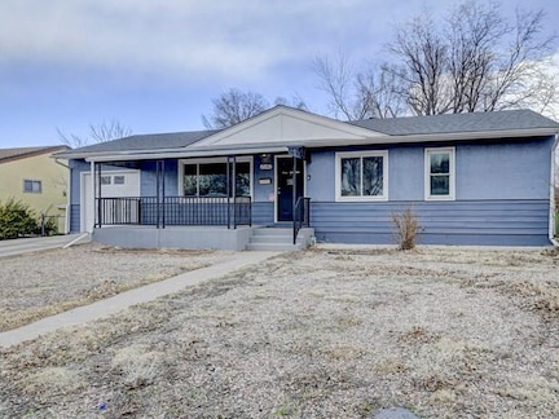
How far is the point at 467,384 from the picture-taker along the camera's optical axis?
114 inches

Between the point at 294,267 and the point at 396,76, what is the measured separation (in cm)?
2191

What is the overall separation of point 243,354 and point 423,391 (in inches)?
56.8

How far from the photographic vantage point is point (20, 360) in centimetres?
357

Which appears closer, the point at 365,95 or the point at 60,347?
the point at 60,347

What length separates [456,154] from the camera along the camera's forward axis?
447 inches

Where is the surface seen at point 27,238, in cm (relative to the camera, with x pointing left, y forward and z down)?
(885, 1573, 102)

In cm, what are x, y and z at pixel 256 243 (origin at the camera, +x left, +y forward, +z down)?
(60, 1188, 92)

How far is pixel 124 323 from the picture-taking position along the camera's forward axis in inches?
180

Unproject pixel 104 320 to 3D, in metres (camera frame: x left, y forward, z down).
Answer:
(1.86, 4.72, 1.17)

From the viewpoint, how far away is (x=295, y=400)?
2.74m

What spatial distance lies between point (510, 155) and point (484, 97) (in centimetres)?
1628

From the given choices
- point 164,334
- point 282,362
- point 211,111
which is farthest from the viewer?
point 211,111

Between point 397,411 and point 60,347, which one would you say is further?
point 60,347

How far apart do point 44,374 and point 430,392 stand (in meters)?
2.71

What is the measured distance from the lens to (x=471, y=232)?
11.3 m

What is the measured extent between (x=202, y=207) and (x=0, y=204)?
26.4 feet

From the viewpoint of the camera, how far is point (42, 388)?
9.86ft

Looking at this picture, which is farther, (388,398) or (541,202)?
(541,202)

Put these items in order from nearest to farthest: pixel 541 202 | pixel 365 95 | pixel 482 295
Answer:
1. pixel 482 295
2. pixel 541 202
3. pixel 365 95

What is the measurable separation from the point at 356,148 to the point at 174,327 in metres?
8.89

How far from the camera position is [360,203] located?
12.2 m

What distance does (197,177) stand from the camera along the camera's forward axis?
14.3 m
